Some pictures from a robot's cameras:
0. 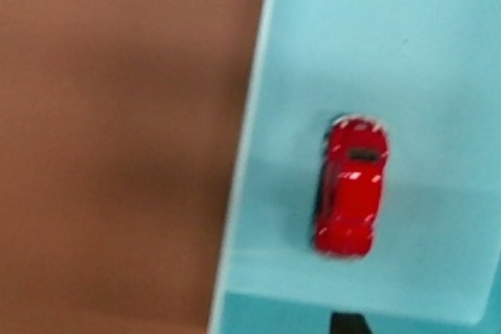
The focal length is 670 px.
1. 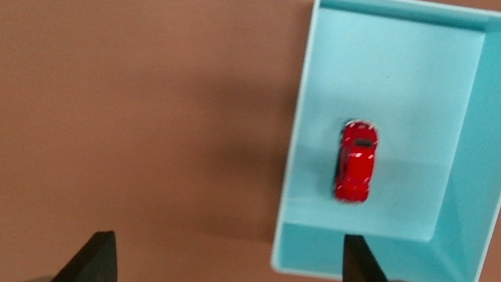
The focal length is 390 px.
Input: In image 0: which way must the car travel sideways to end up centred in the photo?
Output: left
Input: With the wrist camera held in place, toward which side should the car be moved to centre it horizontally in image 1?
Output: left
